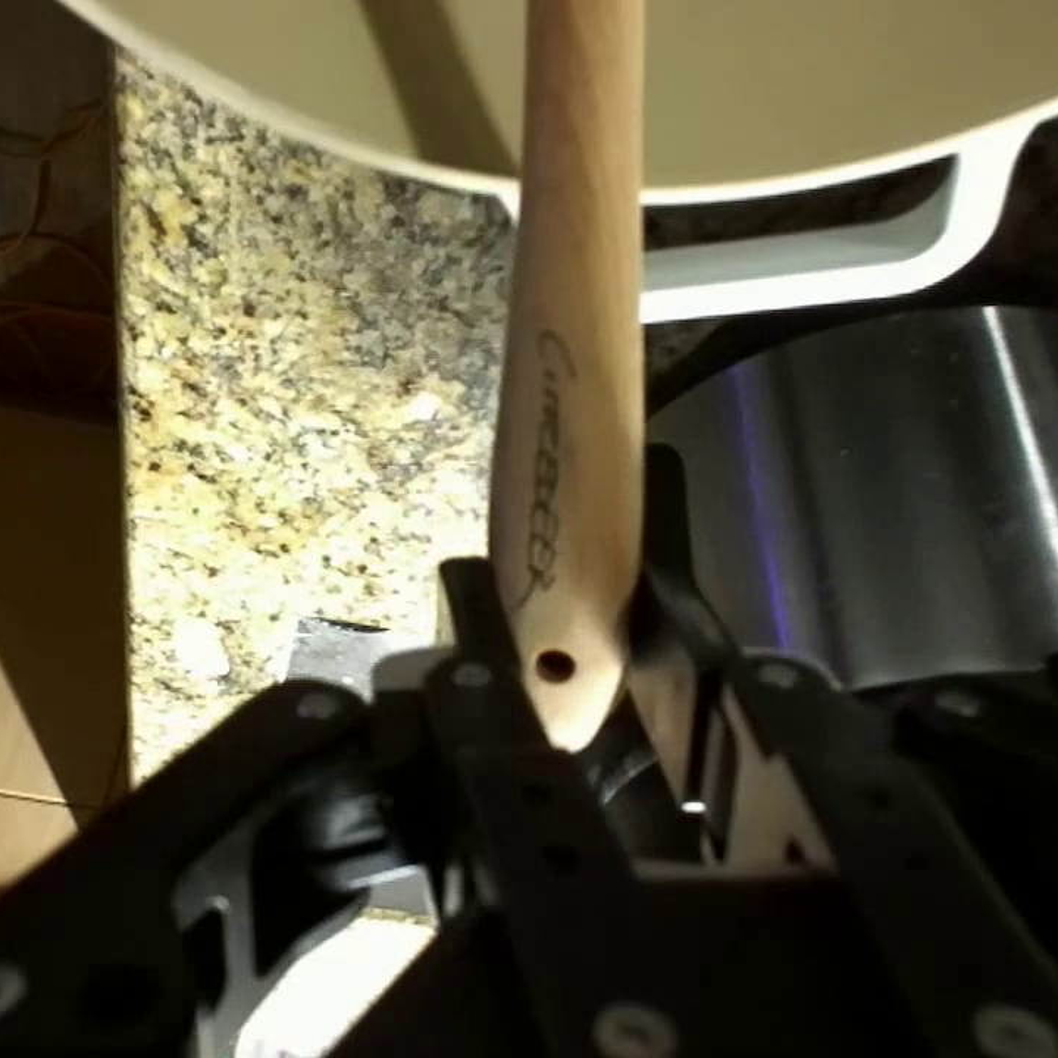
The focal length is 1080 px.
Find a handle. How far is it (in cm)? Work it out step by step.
Position in the image: (569, 431)
Edges: (503, 369), (642, 376)
Span in pixels = √((642 - 503)² + (376 - 369)²) = 139 px
True span ≈ 2.1 cm
Distance from the camera = focal length × true span / span in pixels = 1080 × 2.1 / 139 = 16.3 cm
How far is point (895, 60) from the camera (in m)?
0.17
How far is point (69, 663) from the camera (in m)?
1.41
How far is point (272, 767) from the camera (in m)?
0.11
